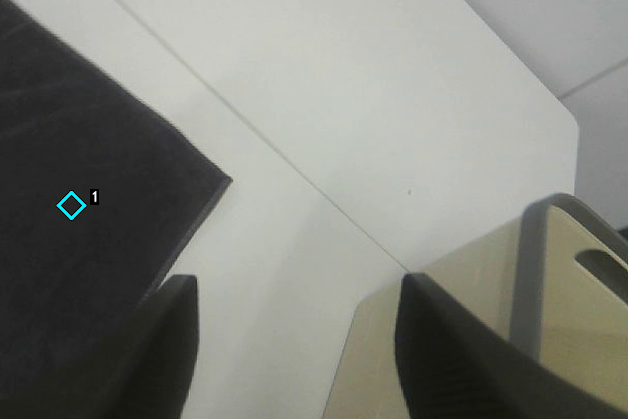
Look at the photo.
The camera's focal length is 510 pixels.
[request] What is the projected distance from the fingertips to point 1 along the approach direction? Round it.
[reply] 24 cm
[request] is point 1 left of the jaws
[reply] Yes
